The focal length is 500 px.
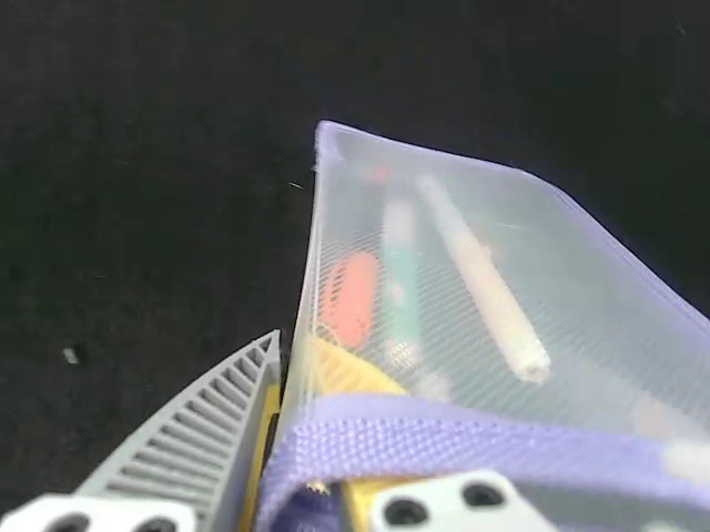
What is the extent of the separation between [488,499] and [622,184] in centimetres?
26.0

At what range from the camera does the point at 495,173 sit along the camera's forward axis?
0.901 ft

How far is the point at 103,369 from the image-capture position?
253 mm

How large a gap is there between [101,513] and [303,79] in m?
0.234

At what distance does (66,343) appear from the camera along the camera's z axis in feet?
0.825

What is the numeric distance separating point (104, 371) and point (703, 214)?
13.24 inches

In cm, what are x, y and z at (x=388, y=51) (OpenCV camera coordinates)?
(2.4, -11.1, 26.9)

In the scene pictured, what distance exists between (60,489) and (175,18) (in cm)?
24.3

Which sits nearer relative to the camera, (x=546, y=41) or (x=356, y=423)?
(x=356, y=423)

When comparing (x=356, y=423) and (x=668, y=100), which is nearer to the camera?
(x=356, y=423)

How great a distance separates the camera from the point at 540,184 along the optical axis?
0.916 ft

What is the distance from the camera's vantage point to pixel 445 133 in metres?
0.272

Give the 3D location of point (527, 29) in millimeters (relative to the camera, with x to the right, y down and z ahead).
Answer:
(101, -126, 277)

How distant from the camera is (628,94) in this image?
0.931 ft

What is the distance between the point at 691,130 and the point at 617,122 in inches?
1.80

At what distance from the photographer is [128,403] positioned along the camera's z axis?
0.255 meters

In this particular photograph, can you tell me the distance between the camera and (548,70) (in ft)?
0.915

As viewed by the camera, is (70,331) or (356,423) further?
(70,331)

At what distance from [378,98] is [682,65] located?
0.177m

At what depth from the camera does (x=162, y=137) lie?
25.6 centimetres

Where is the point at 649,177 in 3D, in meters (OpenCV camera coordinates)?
(0.172, -0.046, 0.285)
